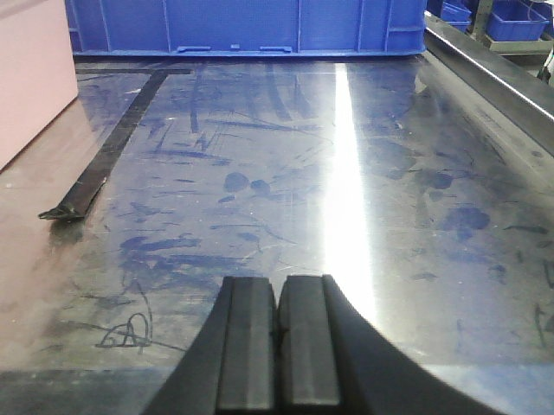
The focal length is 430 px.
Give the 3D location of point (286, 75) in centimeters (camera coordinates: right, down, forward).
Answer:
(1.0, -12.7, 45.7)

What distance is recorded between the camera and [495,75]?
1.308 feet

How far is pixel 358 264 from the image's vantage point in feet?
0.723

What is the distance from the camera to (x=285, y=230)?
244mm

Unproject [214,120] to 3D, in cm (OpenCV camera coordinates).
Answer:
(-5.4, -6.3, 36.5)

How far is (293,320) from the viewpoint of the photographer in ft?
0.298

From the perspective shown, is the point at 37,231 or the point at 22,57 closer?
the point at 37,231

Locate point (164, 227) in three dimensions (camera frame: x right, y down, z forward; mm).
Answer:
(-65, 19, 246)

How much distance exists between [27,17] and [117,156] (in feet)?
0.354

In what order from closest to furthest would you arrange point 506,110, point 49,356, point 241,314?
point 241,314 → point 49,356 → point 506,110

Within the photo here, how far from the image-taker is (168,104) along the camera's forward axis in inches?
15.44

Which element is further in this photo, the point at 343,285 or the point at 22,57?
the point at 22,57

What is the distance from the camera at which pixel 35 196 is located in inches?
10.54

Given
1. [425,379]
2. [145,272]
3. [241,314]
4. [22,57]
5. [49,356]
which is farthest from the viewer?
[22,57]

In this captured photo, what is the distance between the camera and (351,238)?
0.780 feet

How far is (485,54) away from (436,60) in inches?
2.53

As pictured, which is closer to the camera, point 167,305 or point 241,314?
point 241,314

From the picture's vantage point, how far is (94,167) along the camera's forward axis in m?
0.297

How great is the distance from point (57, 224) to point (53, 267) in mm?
37

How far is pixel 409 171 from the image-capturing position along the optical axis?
29.8cm

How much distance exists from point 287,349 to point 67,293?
15.8 centimetres

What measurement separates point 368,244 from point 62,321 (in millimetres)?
152

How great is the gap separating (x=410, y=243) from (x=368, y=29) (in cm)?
32.3
